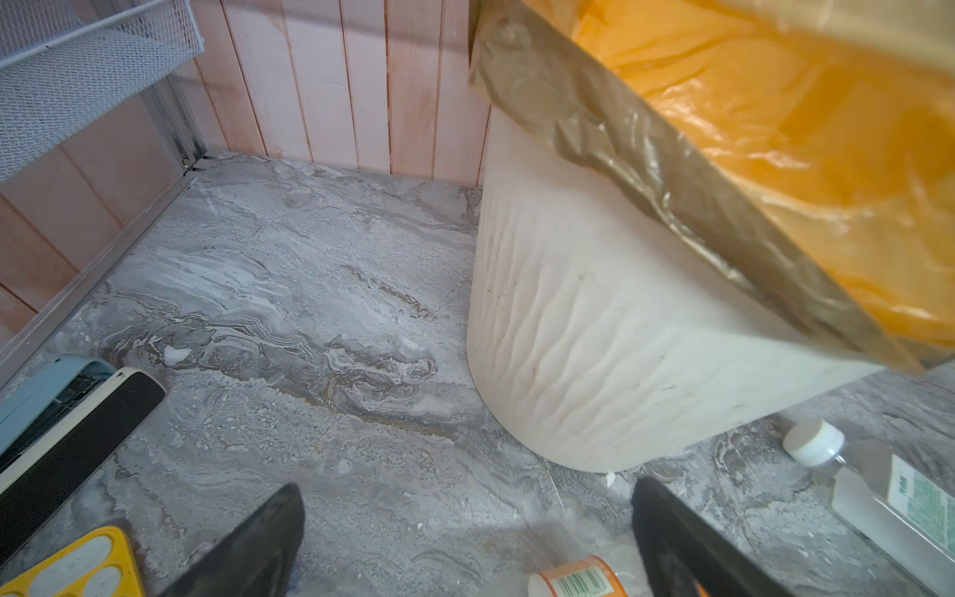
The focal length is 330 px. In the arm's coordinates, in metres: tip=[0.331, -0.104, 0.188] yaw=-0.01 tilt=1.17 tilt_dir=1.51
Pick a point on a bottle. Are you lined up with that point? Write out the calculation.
Bottle: pixel (605, 575)
Where the gripper would land, going straight down: (432, 566)
Gap right in the picture ≈ 0.099 m
Gap up in the picture ≈ -0.008 m
Picture right, in the arm's axes = (cos(yaw), sin(yaw)) = (cos(-0.01), sin(-0.01)) = (1.000, -0.010)
Picture up, in the arm's axes = (-sin(yaw), cos(yaw)) = (0.010, 1.000)
Move = gap right × picture right + gap up × picture up = 0.099 × (1.000, -0.010) + (-0.008) × (0.010, 1.000) = (0.099, -0.009) m
New position = tip + move = (0.331, -0.104) + (0.099, -0.009) = (0.430, -0.113) m
Length of the move = √(0.099² + (-0.009)²) = 0.099 m
Lined up (within 0.02 m)? 0.099 ≥ 0.02, so no
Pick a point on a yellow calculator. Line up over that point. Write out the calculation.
Yellow calculator: pixel (91, 568)
Where the gripper would land, going straight down: (432, 566)
Gap right in the picture ≈ -0.204 m
Gap up in the picture ≈ -0.002 m
Picture right, in the arm's axes = (cos(yaw), sin(yaw)) = (cos(-0.01), sin(-0.01)) = (1.000, -0.010)
Picture up, in the arm's axes = (-sin(yaw), cos(yaw)) = (0.010, 1.000)
Move = gap right × picture right + gap up × picture up = -0.204 × (1.000, -0.010) + (-0.002) × (0.010, 1.000) = (-0.204, 0.000) m
New position = tip + move = (0.331, -0.104) + (-0.204, 0.000) = (0.127, -0.104) m
Length of the move = √((-0.204)² + 0.000²) = 0.204 m
Lined up already (within 0.02 m)? 0.204 ≥ 0.02, so no
